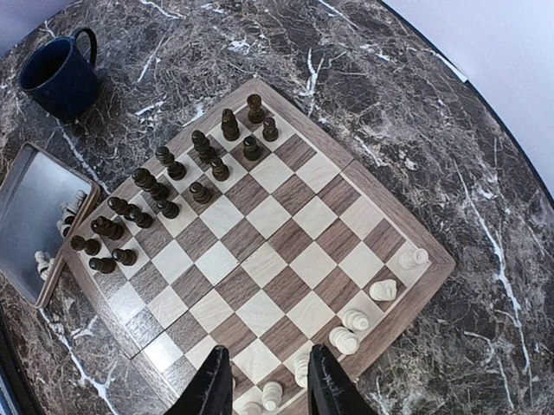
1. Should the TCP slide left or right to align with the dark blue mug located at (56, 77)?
left
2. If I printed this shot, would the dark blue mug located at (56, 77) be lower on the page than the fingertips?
no
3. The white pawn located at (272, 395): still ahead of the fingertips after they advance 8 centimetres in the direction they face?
no
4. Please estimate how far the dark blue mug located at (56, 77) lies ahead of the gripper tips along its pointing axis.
0.236 metres
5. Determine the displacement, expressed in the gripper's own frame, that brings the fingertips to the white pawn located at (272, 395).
0.002 metres to the right, 0.135 metres down, 0.058 metres forward
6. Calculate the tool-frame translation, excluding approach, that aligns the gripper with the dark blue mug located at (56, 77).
0.247 metres to the left, 0.112 metres up
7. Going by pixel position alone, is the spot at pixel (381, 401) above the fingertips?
no
